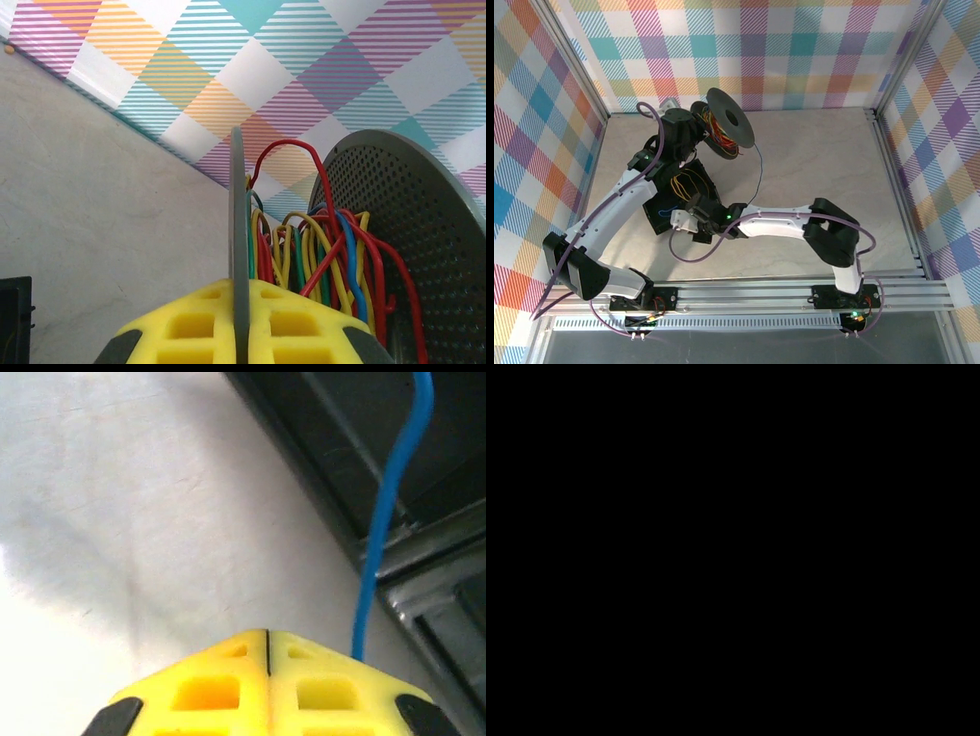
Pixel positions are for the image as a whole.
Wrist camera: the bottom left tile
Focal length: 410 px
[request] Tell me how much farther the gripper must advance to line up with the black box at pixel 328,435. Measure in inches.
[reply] 2.8
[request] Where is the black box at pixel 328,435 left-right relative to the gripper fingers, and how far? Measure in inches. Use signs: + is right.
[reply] 0.9
